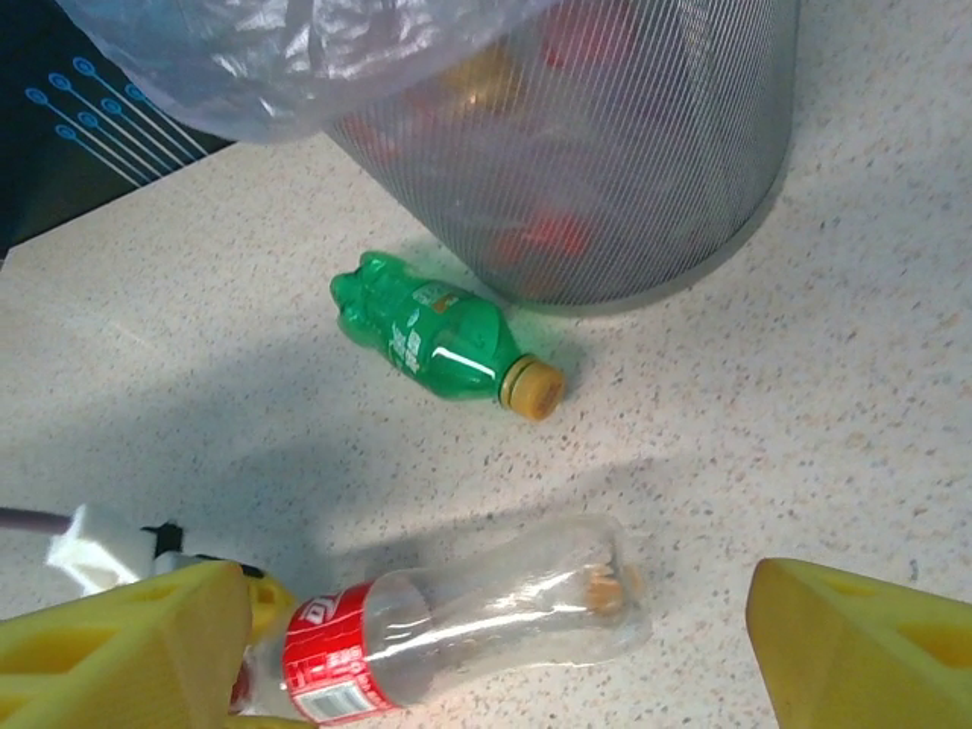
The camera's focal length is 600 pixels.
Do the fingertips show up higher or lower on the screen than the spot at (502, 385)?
lower
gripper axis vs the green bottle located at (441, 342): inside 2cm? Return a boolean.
false
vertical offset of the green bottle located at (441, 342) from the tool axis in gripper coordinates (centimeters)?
down by 5.4cm
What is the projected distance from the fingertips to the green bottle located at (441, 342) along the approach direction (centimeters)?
22.0cm
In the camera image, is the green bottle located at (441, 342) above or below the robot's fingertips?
above
